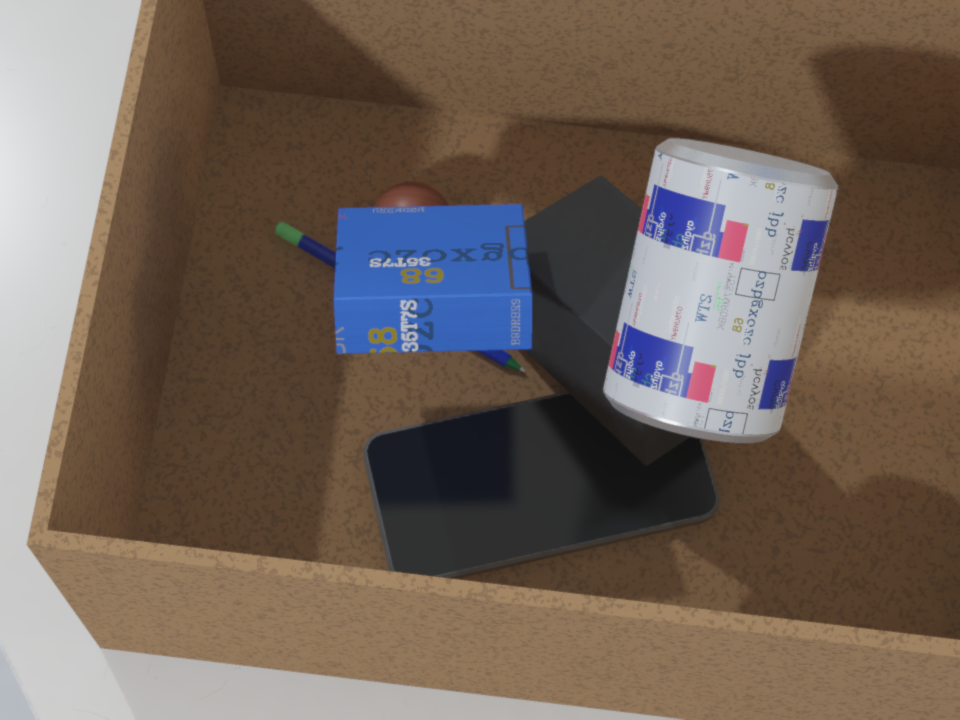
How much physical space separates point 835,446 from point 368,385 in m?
0.23

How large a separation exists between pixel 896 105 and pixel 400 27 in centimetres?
23.9

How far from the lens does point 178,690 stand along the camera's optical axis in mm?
895

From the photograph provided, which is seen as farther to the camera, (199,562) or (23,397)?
(23,397)

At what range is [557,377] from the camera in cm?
92.5

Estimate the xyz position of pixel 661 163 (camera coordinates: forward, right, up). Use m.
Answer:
(0.779, 0.072, 0.078)

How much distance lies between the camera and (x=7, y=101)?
39.51 inches

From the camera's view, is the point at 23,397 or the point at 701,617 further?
the point at 23,397

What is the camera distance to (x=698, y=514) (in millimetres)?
918

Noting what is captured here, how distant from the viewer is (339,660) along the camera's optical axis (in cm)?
86.5

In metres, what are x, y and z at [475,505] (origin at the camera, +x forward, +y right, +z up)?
(0.918, -0.002, -0.068)

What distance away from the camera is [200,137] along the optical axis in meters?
0.97

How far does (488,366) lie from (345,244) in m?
0.13

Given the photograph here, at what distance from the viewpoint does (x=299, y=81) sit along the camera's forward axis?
99.2 centimetres

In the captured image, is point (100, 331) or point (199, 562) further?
point (100, 331)

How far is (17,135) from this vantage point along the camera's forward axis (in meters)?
1.00

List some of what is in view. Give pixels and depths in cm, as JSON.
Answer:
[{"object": "can", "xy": [718, 290], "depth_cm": 76.5}]

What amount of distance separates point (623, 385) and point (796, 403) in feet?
0.60
